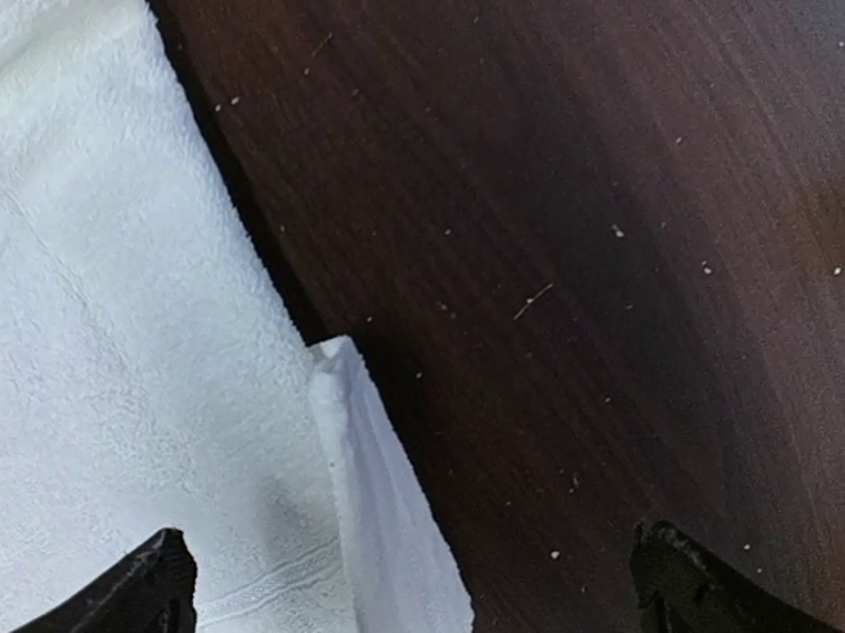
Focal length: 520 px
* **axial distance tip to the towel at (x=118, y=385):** 4 cm
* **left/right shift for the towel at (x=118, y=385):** Left by 8 cm
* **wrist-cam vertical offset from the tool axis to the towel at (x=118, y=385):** Up by 1 cm
